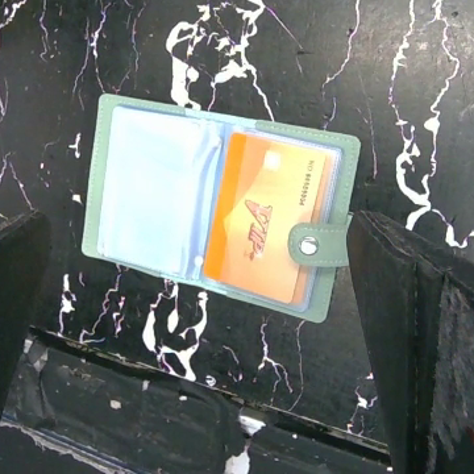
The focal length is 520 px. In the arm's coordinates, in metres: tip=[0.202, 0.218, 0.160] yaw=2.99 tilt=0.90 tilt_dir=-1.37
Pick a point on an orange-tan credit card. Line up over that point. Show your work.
Orange-tan credit card: pixel (270, 177)
Spot straight below the gripper: (305, 181)
Offset right in the picture ≈ -0.020 m
Offset up in the picture ≈ 0.002 m
Picture right, in the arm's axes = (cos(yaw), sin(yaw)) = (cos(2.99), sin(2.99)) = (-0.989, 0.151)
Picture up, in the arm's axes = (-sin(yaw), cos(yaw)) = (-0.151, -0.989)
Move = offset right * picture right + offset up * picture up = -0.020 * (-0.989, 0.151) + 0.002 * (-0.151, -0.989) = (0.019, -0.005) m
Goal = tip + move = (0.202, 0.218) + (0.019, -0.005) = (0.221, 0.213) m
Distance to move = sqrt(0.019^2 + (-0.005)^2) = 0.01965 m
Lined up already (within 0.02 m)? 0.01965 < 0.02, so yes
